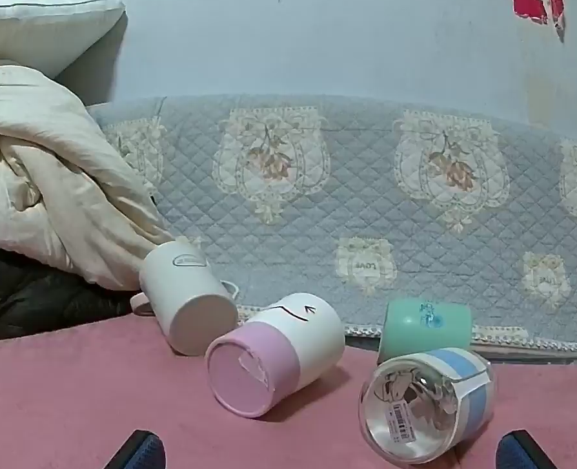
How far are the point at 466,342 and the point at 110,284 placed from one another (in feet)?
1.344

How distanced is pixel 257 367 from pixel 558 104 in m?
0.759

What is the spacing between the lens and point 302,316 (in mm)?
311

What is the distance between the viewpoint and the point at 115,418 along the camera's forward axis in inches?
9.20

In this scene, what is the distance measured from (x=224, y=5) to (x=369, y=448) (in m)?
0.832

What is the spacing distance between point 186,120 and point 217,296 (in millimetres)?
433

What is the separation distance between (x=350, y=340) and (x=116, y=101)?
2.300 ft

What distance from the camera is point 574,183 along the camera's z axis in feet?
1.811

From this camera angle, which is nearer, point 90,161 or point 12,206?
point 12,206

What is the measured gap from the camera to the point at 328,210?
0.609 meters

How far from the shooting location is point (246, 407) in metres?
0.267

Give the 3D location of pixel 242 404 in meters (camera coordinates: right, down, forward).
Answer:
(-0.036, 0.122, 0.269)

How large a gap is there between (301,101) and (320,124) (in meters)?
0.060

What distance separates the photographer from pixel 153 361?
340mm

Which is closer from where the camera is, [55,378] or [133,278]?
[55,378]

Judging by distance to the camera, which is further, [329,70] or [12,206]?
[329,70]

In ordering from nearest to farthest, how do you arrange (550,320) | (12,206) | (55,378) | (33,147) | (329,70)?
(55,378) < (12,206) < (33,147) < (550,320) < (329,70)

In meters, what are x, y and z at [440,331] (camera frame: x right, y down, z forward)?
(0.150, 0.092, 0.362)

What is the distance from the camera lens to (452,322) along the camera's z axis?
1.200ft

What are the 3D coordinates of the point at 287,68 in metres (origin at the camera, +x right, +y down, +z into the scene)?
(-0.009, -0.324, 0.723)

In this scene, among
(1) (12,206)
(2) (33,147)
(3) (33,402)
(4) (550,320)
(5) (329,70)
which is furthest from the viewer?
(5) (329,70)

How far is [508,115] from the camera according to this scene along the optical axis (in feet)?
2.147

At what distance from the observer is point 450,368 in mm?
247
